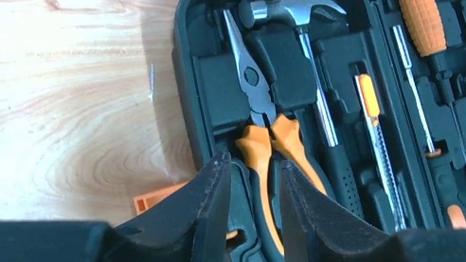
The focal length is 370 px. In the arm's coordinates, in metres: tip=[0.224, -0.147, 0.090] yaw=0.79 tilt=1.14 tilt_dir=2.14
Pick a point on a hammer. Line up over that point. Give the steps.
Hammer: pixel (291, 7)
Going straight down, the gripper lands at: (194, 175)
Gap right in the picture ≈ 0.048 m
Gap up in the picture ≈ 0.108 m
Picture right, in the arm's axes = (cos(yaw), sin(yaw)) = (cos(0.79), sin(0.79)) = (0.704, 0.710)
Picture up, in the arm's axes = (-sin(yaw), cos(yaw)) = (-0.710, 0.704)
Move = gap right * picture right + gap up * picture up = 0.048 * (0.704, 0.710) + 0.108 * (-0.710, 0.704) = (-0.043, 0.110) m
Goal = tip + move = (0.224, -0.147) + (-0.043, 0.110) = (0.181, -0.037) m
Distance to move = sqrt((-0.043)^2 + 0.110^2) = 0.118 m
Already lined up (within 0.02 m)? 0.118 >= 0.02, so no
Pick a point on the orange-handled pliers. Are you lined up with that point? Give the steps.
Orange-handled pliers: pixel (255, 144)
Going straight down, the gripper lands at: (194, 175)
Gap right in the picture ≈ 0.026 m
Gap up in the picture ≈ 0.018 m
Picture right, in the arm's axes = (cos(yaw), sin(yaw)) = (cos(0.79), sin(0.79)) = (0.704, 0.710)
Picture up, in the arm's axes = (-sin(yaw), cos(yaw)) = (-0.710, 0.704)
Move = gap right * picture right + gap up * picture up = 0.026 * (0.704, 0.710) + 0.018 * (-0.710, 0.704) = (0.006, 0.031) m
Goal = tip + move = (0.224, -0.147) + (0.006, 0.031) = (0.230, -0.116) m
Distance to move = sqrt(0.006^2 + 0.031^2) = 0.032 m
Lined up (within 0.02 m)? 0.032 >= 0.02, so no
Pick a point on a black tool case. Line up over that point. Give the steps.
Black tool case: pixel (354, 43)
Going straight down, the gripper lands at: (194, 175)
Gap right in the picture ≈ 0.098 m
Gap up in the picture ≈ 0.094 m
Picture right, in the arm's axes = (cos(yaw), sin(yaw)) = (cos(0.79), sin(0.79)) = (0.704, 0.710)
Picture up, in the arm's axes = (-sin(yaw), cos(yaw)) = (-0.710, 0.704)
Move = gap right * picture right + gap up * picture up = 0.098 * (0.704, 0.710) + 0.094 * (-0.710, 0.704) = (0.002, 0.136) m
Goal = tip + move = (0.224, -0.147) + (0.002, 0.136) = (0.226, -0.011) m
Distance to move = sqrt(0.002^2 + 0.136^2) = 0.136 m
Already lined up (within 0.02 m)? 0.136 >= 0.02, so no
